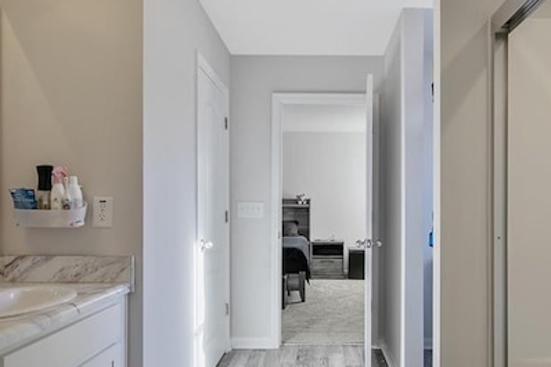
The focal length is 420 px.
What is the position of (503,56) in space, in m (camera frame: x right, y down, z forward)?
(0.96, -0.53, 1.68)

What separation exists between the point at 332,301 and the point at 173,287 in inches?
133

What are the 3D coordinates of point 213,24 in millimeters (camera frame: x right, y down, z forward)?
(-408, -1098, 3062)

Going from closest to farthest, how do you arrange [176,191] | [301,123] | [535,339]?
1. [535,339]
2. [176,191]
3. [301,123]

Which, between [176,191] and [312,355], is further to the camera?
[312,355]

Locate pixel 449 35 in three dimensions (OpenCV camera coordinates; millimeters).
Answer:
(746, -631, 1745)

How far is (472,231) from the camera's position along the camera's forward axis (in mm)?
1678

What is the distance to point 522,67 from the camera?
1669 millimetres

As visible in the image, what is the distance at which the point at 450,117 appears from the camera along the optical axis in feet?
5.65

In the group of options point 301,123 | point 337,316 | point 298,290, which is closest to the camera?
point 337,316

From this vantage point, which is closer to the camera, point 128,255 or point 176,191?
point 128,255

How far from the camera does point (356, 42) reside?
3219mm

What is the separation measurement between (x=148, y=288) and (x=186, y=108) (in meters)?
1.06

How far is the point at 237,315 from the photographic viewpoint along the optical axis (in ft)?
11.4

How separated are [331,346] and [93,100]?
8.61 ft

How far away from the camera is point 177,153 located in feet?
7.59

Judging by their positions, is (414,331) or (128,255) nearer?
(128,255)

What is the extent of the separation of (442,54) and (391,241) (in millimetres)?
1647

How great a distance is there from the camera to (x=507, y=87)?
5.44 feet

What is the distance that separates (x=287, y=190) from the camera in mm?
7810

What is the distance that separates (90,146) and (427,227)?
243 centimetres

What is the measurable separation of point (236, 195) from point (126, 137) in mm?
1724

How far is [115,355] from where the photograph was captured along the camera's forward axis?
170cm
